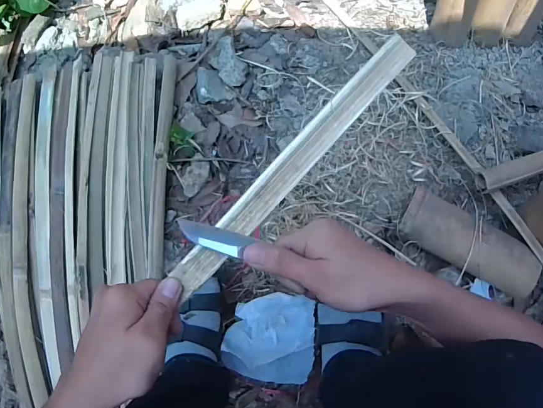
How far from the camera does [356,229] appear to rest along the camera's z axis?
667mm

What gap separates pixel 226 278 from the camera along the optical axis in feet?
2.06

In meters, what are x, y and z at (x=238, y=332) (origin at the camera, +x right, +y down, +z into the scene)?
(-0.055, 0.211, 0.610)

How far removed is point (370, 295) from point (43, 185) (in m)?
0.64

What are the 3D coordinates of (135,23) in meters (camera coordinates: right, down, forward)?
(-0.346, -0.444, 0.851)

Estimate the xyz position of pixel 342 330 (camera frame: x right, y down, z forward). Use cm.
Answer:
(9.9, 18.1, 52.6)

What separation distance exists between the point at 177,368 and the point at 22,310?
326mm

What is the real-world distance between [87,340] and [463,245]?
20.81 inches

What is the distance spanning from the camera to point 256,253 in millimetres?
288

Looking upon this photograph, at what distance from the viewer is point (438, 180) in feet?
2.17

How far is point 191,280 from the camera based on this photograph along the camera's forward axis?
0.29m

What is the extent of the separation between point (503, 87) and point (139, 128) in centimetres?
74.3

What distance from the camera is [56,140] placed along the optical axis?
0.67 metres

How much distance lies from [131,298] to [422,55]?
2.439 ft

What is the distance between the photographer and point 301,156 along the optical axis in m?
0.29

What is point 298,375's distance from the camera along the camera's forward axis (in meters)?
0.60

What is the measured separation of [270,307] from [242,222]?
13.71 inches

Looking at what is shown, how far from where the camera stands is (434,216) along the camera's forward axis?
568 mm
